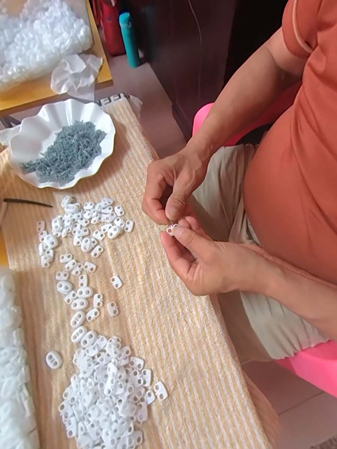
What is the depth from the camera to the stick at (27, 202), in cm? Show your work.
Opposite edges: (3, 199), (51, 205)
Actual size across the line of sight ≈ 8.2 cm
Size in the image = √((51 − 3)² + (205 − 199)²) = 48 px
Focal length ≈ 220 px
Distance from the camera = focal length × actual size / size in the image = 220 × 8.2 / 48 = 37.6 cm
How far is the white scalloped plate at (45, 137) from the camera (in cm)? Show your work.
Opposite edges: (8, 144), (114, 144)
Actual size across the line of sight ≈ 19.3 cm
Size in the image = 114 − 8 = 106 px
Distance from the camera = focal length × actual size / size in the image = 220 × 19.3 / 106 = 40.1 cm
